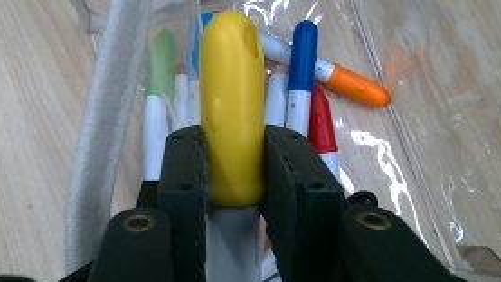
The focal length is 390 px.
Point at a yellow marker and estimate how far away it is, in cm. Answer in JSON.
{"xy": [230, 49], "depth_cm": 9.7}
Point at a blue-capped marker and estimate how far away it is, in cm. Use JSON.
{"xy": [306, 31], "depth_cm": 25.2}
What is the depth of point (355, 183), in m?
0.272
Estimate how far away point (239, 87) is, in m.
0.100
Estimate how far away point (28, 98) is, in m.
0.263
